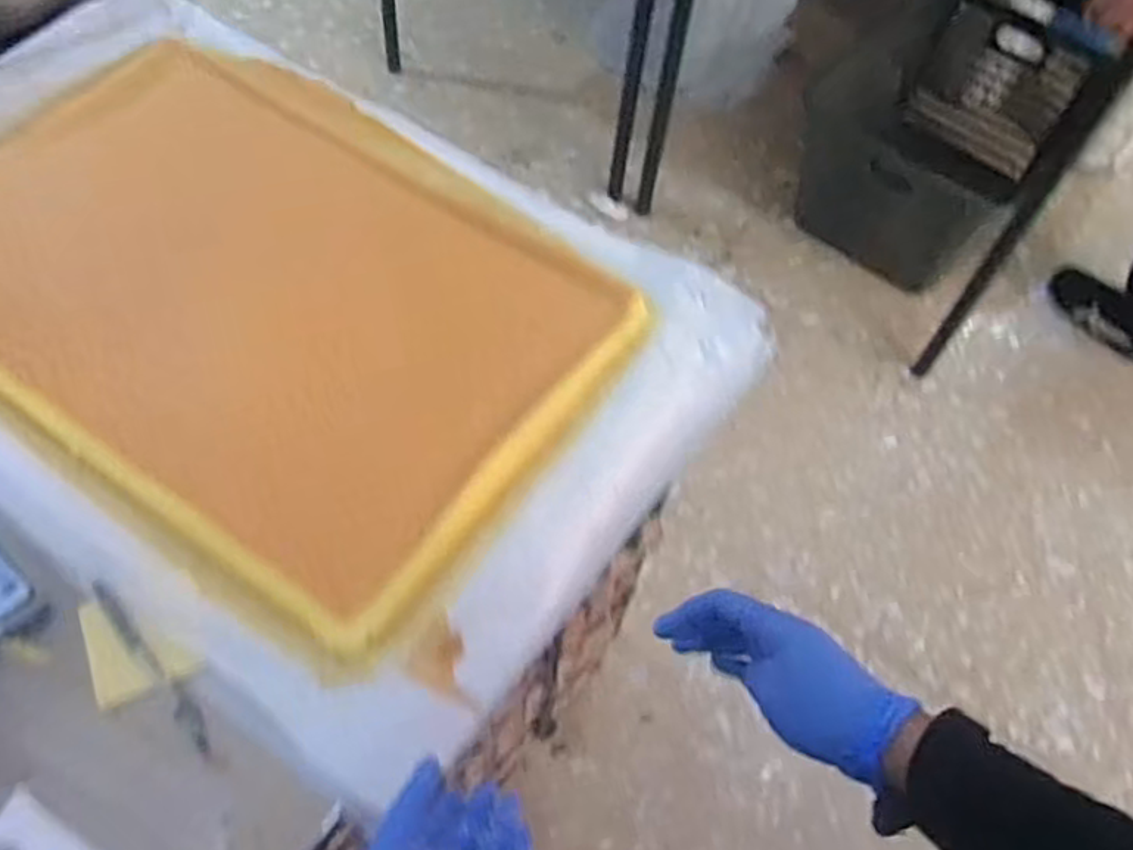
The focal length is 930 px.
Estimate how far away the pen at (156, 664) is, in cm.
59.6
